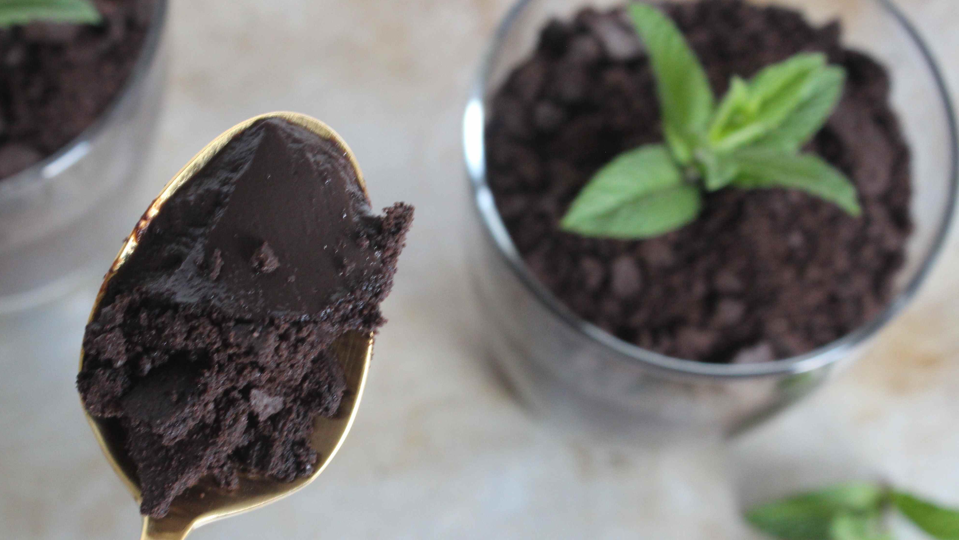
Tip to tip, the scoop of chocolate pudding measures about 5.1 centimetres.
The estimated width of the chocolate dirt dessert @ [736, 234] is 7.2 centimetres.
